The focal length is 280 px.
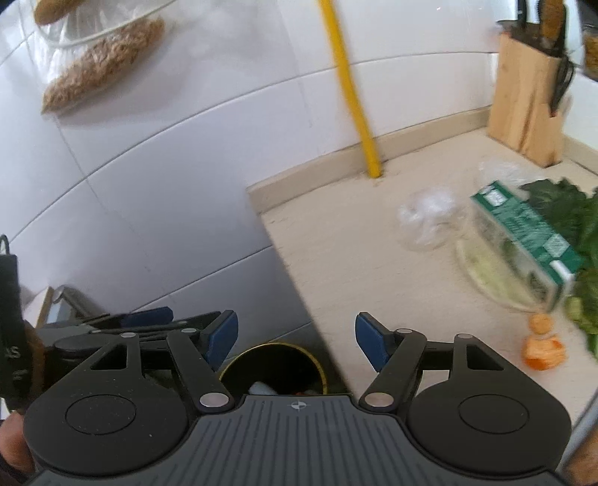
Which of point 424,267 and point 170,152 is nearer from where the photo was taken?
point 424,267

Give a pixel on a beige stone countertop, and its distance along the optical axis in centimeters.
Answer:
(359, 269), 27.9 centimeters

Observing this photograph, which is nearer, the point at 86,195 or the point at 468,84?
the point at 86,195

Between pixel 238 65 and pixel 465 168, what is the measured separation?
36.0 centimetres

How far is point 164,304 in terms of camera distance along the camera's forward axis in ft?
1.501

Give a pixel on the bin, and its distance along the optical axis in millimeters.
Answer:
[273,365], 592 millimeters

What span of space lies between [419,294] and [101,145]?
0.414 m

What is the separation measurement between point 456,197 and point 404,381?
330 millimetres

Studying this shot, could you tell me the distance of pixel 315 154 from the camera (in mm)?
402

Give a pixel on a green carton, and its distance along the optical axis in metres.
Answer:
[523, 232], 0.183 metres

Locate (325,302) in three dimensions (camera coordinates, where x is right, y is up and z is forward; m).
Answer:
(0.025, -0.047, 0.261)

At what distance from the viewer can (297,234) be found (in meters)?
0.348

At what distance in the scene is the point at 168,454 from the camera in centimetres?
3.7

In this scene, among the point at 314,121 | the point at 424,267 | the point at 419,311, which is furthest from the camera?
the point at 314,121

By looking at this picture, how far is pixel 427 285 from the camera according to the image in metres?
0.240

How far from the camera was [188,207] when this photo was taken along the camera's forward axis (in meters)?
0.381

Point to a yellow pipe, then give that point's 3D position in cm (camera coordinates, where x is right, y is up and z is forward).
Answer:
(368,150), at (10.3, 15.0, 38.0)

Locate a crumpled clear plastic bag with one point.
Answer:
(426, 217)

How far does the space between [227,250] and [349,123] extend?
27.9cm

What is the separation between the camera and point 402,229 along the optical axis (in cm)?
29.7

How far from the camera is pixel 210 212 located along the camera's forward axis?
0.398 m

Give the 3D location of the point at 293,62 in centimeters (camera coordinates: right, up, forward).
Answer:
(-0.6, 25.4, 31.1)

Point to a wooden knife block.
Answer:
[527,108]
